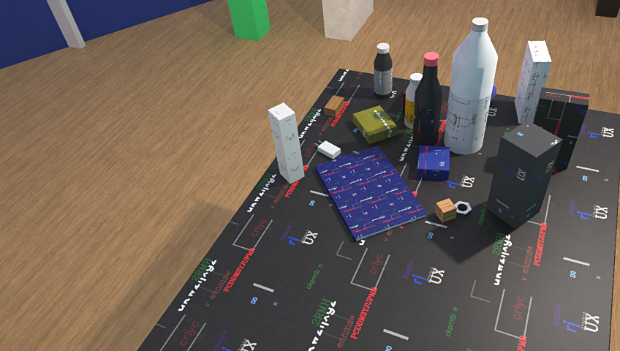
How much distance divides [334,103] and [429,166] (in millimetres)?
333

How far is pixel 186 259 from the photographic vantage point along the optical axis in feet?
6.64

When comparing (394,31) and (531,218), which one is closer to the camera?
(531,218)

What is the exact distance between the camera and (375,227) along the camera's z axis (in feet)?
3.40

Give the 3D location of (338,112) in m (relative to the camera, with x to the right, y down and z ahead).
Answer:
(0.074, -0.163, 1.333)

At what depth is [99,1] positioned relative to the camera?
3.34m

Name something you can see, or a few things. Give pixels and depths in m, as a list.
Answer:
- box [531, 80]: 1.148 m
- book [369, 193]: 1.106 m

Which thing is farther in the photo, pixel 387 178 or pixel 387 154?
pixel 387 154

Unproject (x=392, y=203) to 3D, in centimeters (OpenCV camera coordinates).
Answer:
(17.6, 6.0, 107.8)

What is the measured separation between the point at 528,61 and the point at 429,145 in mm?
292

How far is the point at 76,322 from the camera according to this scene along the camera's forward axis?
1.86 meters

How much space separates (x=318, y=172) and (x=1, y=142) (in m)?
2.27

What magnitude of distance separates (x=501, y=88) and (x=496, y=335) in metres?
2.01

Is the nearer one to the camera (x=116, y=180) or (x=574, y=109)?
(x=574, y=109)

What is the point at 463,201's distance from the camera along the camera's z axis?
1077 millimetres

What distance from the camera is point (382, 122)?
1.25m

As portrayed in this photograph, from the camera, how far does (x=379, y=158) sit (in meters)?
1.18

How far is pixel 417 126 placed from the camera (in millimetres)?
1176
